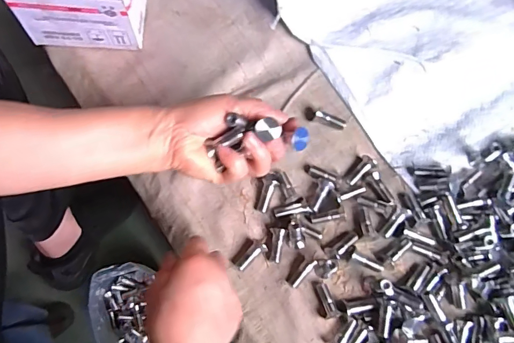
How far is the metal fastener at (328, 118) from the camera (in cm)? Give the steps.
Edges: (304, 112), (346, 125)
Real size ≈ 4.8 cm
Apparent size = √((346 − 304)² + (125 − 112)²) = 44 px
Focal length ≈ 420 px
Depth = focal length × real size / apparent size = 420 × 4.8 / 44 = 45.8 cm
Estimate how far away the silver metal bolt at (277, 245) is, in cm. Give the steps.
Edges: (278, 228), (274, 263)
Real size ≈ 3.6 cm
Apparent size = √((278 − 274)² + (263 − 228)²) = 35 px
Depth = focal length × real size / apparent size = 420 × 3.6 / 35 = 43.2 cm
